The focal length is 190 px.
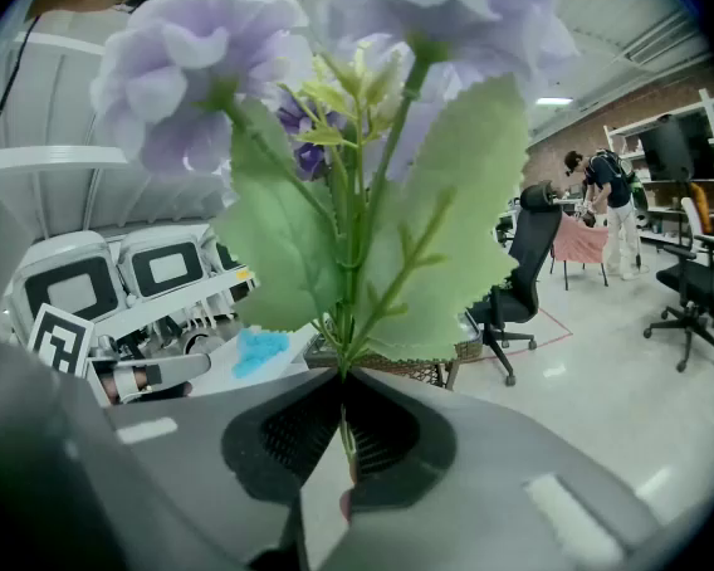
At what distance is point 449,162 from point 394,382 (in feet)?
0.34

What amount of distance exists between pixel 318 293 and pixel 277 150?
0.248 feet

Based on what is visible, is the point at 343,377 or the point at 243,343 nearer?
the point at 343,377

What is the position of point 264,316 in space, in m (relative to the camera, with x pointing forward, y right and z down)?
(0.097, -0.051, 0.017)

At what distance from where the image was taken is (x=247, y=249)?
0.290 ft

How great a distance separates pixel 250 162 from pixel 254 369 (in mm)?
781

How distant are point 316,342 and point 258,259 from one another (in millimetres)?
776

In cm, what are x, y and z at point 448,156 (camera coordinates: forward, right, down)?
(6.4, 3.7, -5.1)

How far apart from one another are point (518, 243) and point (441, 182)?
1469 mm

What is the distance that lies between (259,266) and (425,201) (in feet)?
0.28

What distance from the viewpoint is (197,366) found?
0.511ft

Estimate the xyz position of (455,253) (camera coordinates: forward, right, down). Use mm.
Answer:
(78, 43, -14)

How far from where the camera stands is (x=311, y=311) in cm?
10.0

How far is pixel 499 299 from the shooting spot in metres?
0.86

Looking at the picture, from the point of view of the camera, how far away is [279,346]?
0.80m

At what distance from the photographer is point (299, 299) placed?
0.10 m

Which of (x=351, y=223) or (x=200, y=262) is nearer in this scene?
(x=351, y=223)

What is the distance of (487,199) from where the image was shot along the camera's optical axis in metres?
0.07

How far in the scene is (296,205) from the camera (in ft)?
0.29

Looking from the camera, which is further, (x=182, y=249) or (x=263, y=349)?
(x=263, y=349)

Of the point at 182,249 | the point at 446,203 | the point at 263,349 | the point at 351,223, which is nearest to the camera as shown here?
the point at 446,203

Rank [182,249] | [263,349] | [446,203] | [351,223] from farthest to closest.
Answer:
1. [263,349]
2. [182,249]
3. [351,223]
4. [446,203]

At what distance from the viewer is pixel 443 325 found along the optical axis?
3.52 inches
